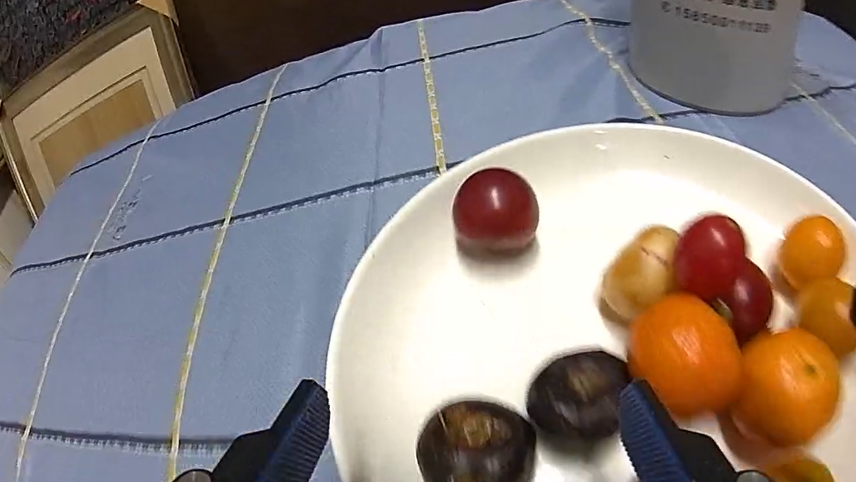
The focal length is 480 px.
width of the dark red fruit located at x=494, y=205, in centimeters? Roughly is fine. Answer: 4
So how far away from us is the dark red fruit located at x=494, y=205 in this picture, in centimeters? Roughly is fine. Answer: 21
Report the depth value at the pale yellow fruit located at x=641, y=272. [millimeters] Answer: 174
